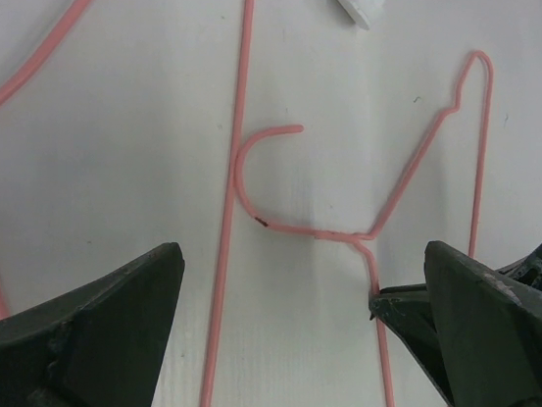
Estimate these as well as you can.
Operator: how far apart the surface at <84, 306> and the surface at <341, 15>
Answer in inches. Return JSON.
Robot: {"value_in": 9.5}
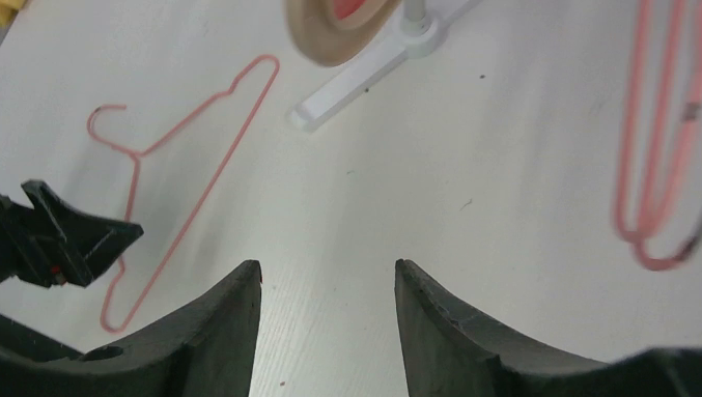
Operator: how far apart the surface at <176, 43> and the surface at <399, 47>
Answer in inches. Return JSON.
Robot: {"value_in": 12.3}
